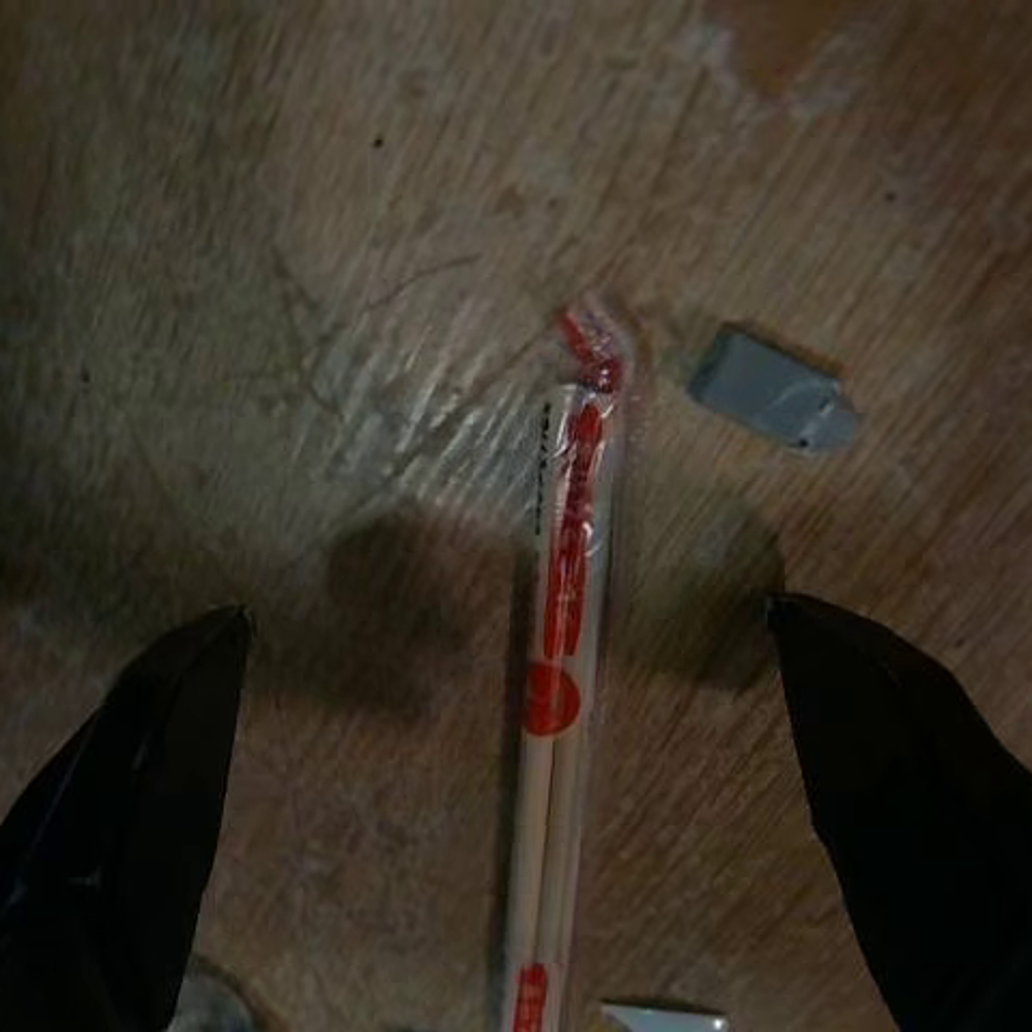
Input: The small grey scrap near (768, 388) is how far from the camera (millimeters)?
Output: 102
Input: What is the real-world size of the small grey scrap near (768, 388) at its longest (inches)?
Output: 0.8
